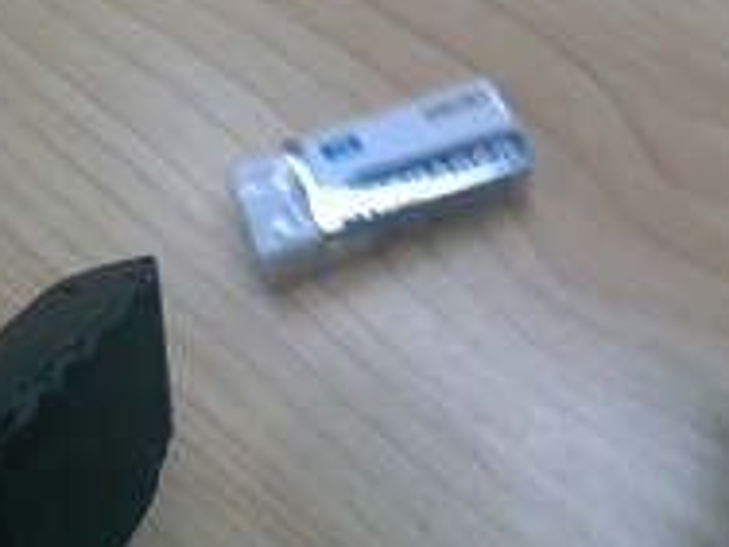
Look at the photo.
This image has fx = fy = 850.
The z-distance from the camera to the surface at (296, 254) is 12.5 centimetres.
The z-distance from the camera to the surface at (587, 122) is 13.9 centimetres.
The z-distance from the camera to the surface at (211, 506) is 11.7 centimetres.
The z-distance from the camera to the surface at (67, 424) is 7.1 centimetres.
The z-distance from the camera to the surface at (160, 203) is 13.9 centimetres.
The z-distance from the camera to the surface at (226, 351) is 12.7 centimetres.
